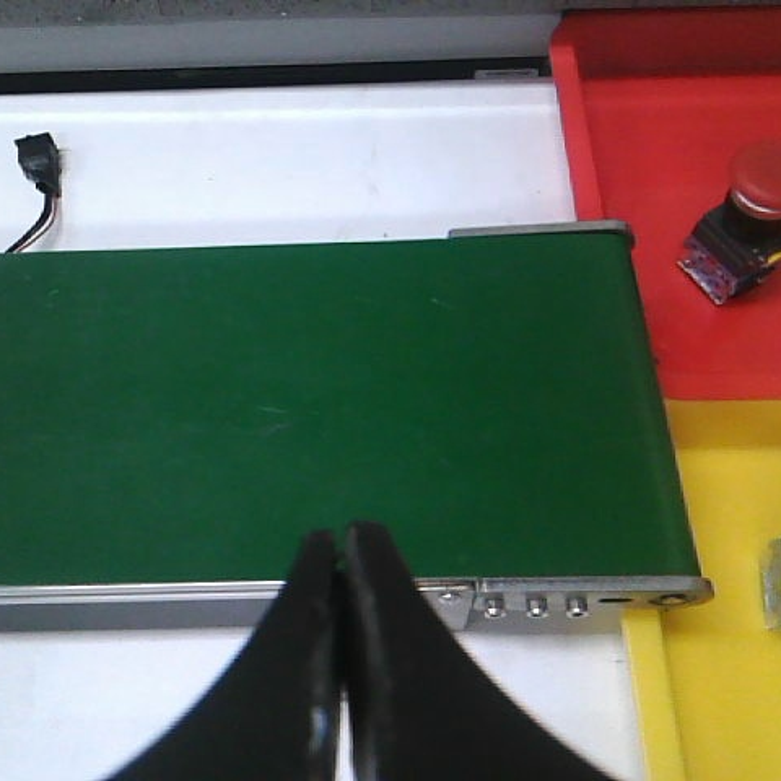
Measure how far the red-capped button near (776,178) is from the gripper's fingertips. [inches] 12.4
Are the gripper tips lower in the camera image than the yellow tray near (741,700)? no
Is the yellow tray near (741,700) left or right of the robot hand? right
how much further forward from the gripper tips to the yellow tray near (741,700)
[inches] 6.0
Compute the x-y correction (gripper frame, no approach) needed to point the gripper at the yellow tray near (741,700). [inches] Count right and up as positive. [6.0, -6.3]
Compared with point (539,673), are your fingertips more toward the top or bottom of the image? top
